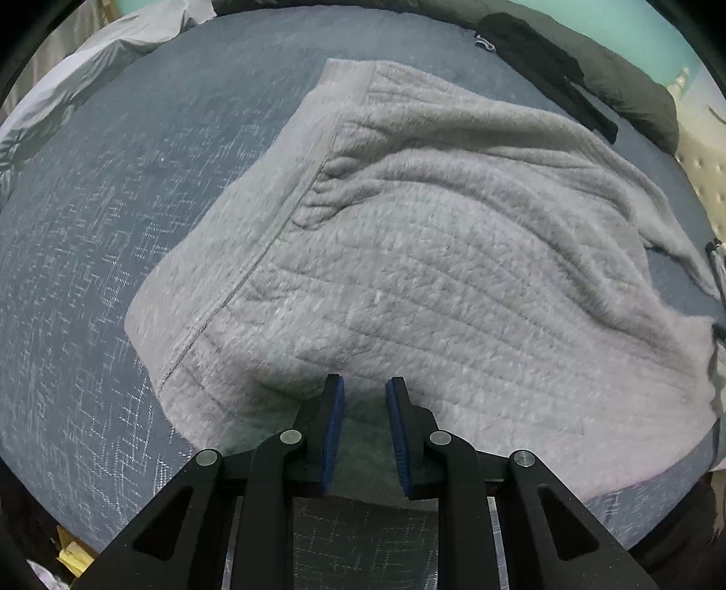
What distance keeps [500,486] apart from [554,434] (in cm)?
10.0

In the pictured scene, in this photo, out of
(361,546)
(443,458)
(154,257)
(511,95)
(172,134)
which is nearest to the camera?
(443,458)

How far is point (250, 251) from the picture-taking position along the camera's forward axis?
4.97 inches

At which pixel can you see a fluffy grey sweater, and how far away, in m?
(431, 253), 0.131 m

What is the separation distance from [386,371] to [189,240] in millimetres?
125

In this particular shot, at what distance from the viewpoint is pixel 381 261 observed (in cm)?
12.9

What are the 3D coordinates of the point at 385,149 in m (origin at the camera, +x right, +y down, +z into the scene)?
(0.014, -0.101, 0.157)

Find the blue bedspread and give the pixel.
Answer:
[91, 235]

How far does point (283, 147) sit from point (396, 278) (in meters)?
0.113

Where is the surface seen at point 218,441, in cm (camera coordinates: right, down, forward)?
(-6.7, 6.1, 10.7)

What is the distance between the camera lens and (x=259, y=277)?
124 mm

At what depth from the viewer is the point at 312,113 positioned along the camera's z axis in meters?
0.159

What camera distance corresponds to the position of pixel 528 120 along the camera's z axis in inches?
6.70

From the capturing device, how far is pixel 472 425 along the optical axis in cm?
12.4

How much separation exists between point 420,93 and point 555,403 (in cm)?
26.0

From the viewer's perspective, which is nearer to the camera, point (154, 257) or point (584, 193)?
point (154, 257)

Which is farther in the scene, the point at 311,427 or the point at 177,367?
the point at 177,367

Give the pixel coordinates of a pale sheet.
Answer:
[91,73]

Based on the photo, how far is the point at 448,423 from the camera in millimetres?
123

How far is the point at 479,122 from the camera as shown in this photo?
0.167m
